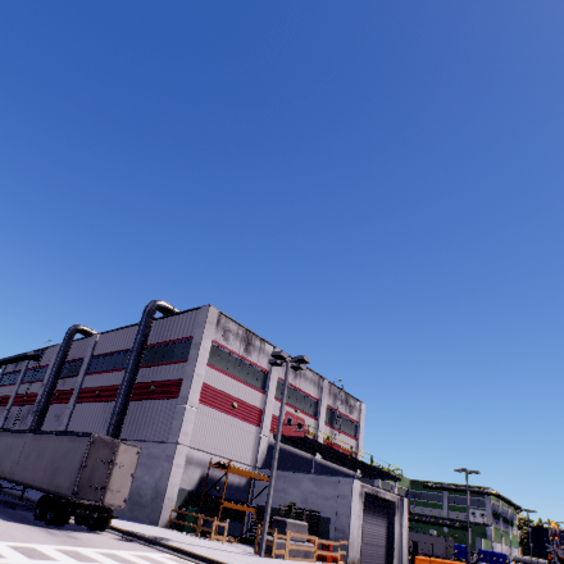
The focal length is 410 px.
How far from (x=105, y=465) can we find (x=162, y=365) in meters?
13.6

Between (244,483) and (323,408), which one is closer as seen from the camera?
(244,483)

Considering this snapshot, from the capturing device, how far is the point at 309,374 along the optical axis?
38352 millimetres

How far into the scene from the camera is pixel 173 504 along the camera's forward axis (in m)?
23.0

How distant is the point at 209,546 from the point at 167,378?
1321cm

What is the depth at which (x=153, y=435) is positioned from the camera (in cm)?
2633

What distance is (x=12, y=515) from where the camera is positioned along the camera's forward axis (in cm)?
1583

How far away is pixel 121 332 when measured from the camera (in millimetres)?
36024

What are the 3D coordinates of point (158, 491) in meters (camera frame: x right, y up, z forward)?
(-7.62, -13.13, 23.11)

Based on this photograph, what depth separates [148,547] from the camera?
14977 mm

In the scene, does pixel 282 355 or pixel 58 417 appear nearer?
pixel 282 355

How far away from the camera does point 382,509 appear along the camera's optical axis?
93.1 ft

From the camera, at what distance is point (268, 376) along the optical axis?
33.4 metres

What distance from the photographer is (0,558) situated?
27.8 feet

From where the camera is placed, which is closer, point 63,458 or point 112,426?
point 63,458

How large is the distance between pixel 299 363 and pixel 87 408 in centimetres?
2200

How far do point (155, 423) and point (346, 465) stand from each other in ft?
72.1

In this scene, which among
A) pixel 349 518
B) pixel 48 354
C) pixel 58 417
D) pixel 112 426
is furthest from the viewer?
pixel 48 354

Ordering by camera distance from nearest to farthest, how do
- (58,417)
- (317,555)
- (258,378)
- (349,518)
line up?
(317,555) → (349,518) → (258,378) → (58,417)

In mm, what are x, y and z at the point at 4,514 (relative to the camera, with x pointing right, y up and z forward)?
(-12274, -10411, 15723)

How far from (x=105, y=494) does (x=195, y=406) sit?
34.7 ft

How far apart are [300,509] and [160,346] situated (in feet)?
51.5

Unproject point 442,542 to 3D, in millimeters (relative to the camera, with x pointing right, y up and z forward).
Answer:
(22665, -37589, 56521)
